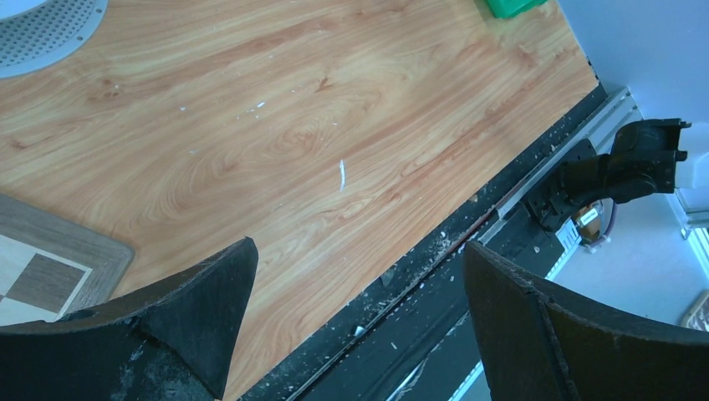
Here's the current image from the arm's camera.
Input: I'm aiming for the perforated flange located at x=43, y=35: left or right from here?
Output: Left.
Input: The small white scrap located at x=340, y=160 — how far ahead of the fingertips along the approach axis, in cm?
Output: 19.5 centimeters.
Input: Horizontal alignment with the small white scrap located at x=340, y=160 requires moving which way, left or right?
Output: Left.
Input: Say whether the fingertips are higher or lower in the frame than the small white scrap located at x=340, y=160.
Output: Lower.
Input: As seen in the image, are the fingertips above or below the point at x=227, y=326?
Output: Above.
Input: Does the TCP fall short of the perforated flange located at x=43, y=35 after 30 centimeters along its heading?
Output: Nope.
